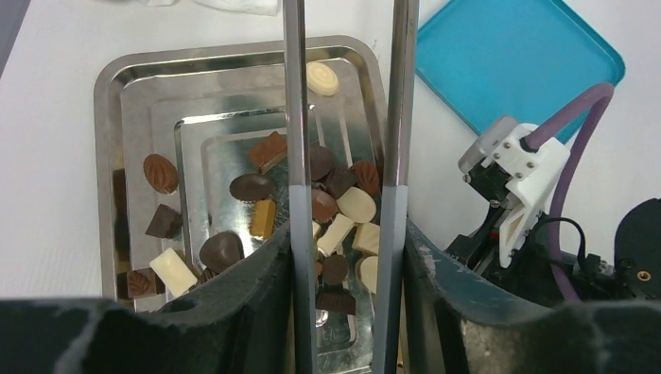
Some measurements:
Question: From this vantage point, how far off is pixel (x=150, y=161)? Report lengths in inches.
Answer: It's roughly 13.9 inches from the lens.

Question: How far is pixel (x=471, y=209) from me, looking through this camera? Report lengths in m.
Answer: Around 0.379 meters.

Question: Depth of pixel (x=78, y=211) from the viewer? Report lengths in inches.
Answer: 14.0 inches from the camera.

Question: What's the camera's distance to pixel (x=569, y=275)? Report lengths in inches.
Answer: 9.0 inches, roughly.

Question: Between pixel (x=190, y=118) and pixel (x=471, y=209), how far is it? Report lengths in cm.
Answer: Best guess: 27.3 centimeters.

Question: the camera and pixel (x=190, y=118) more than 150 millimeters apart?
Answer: Yes.

